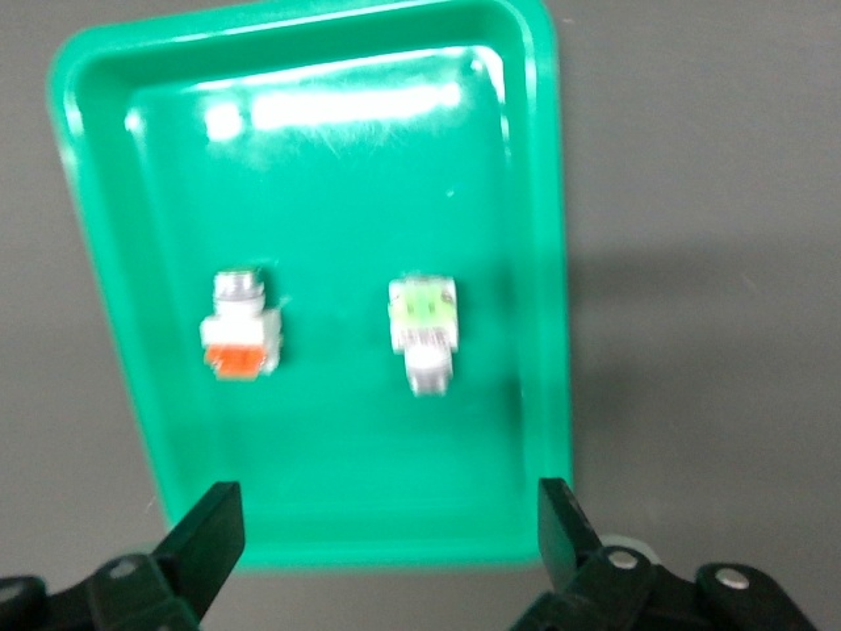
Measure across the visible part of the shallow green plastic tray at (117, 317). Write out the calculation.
Real span ≈ 26.3 cm
Edge pixels: (101, 294), (565, 276)
Span in pixels = √((565 − 101)² + (294 − 276)²) = 464 px
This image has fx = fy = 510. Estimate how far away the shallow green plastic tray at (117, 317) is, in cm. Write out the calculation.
Depth = focal length × real span ÷ span in pixels = 510 × 26.3 ÷ 464 = 28.9 cm
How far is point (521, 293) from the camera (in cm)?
29.5
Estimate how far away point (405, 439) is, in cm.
33.5
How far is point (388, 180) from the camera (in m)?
0.291
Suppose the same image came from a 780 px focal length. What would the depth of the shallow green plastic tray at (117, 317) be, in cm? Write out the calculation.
Depth = focal length × real span ÷ span in pixels = 780 × 26.3 ÷ 464 = 44.2 cm
